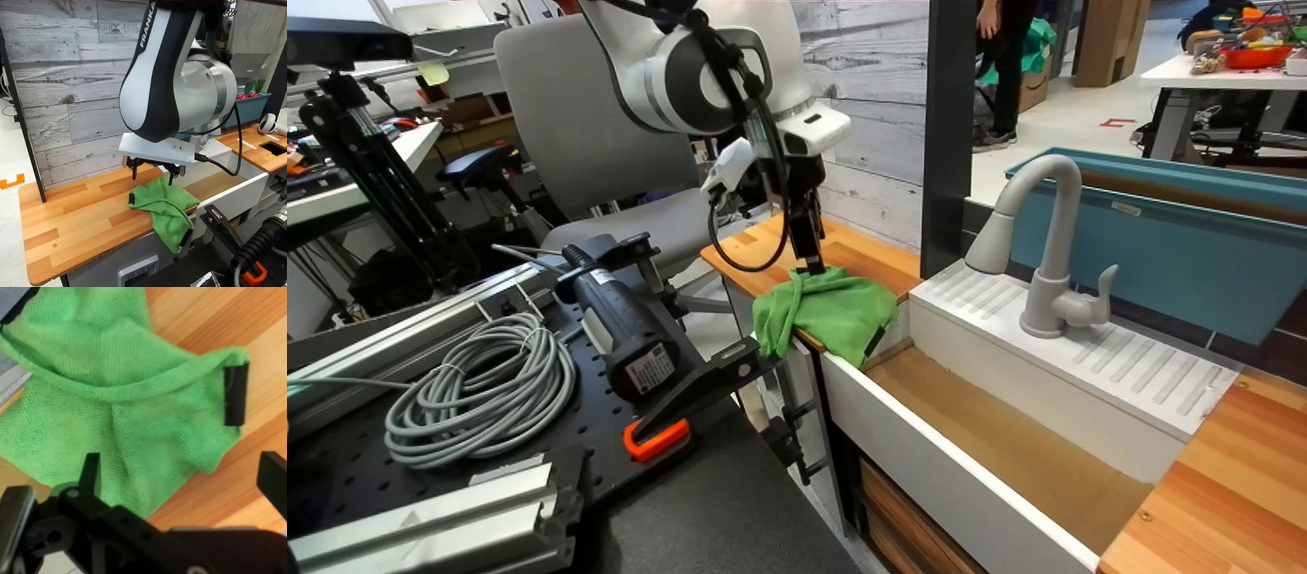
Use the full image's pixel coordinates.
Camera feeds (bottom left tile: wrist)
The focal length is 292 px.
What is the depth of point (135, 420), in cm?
20.8
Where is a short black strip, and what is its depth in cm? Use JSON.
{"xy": [236, 394], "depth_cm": 20.1}
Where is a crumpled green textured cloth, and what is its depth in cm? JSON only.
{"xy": [115, 422], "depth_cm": 20.6}
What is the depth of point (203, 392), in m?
0.205
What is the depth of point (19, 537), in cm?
9.1
